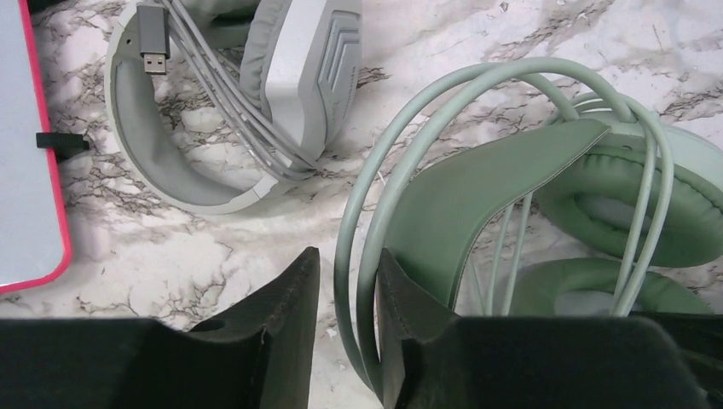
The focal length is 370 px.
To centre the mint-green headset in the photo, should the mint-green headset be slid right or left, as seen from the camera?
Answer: Left.
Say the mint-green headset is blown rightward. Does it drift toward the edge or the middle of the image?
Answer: The edge.
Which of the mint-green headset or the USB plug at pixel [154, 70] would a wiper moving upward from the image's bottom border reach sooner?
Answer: The mint-green headset.
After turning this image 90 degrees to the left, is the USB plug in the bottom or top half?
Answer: Bottom.
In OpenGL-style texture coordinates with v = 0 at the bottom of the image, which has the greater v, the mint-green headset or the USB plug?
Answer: The USB plug.
